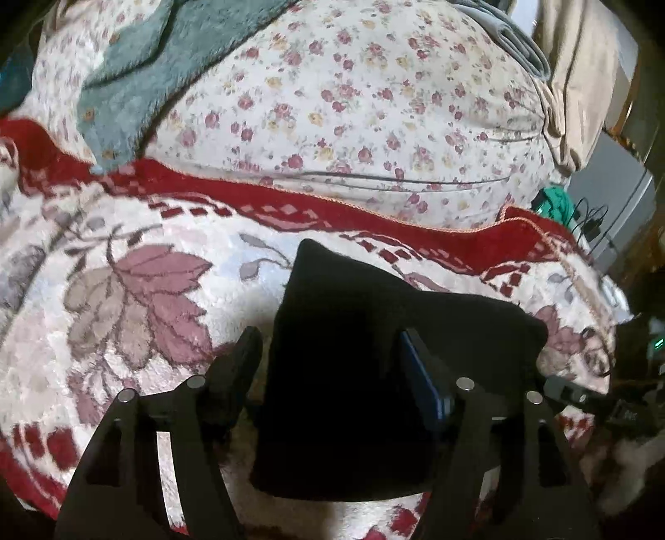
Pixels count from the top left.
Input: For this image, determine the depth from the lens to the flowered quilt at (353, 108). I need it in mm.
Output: Roughly 375 millimetres
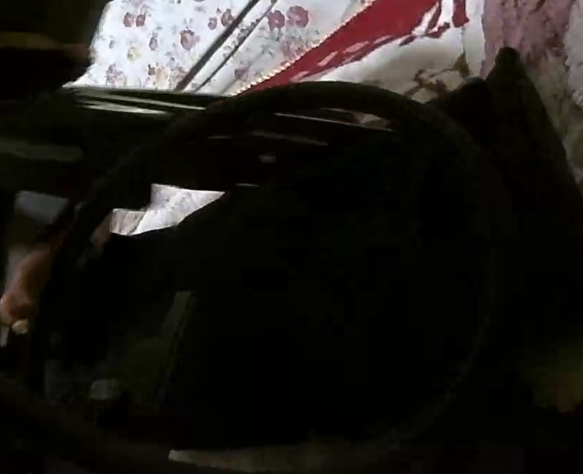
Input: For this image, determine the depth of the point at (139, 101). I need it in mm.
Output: Roughly 119 millimetres
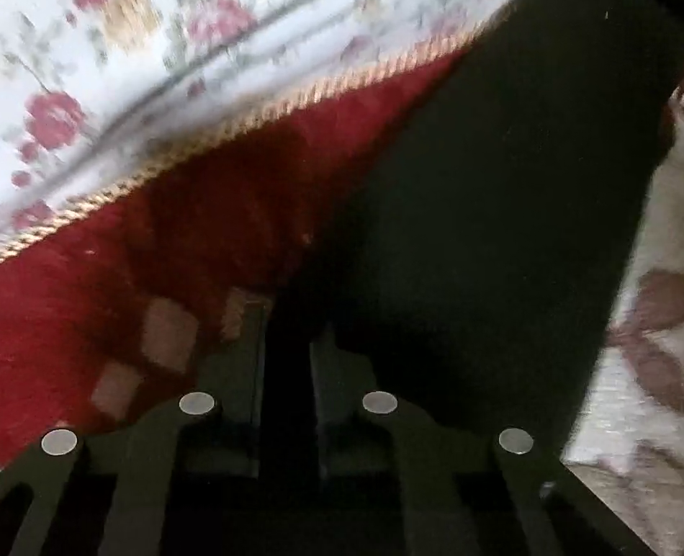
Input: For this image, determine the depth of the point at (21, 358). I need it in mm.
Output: Roughly 137 millimetres
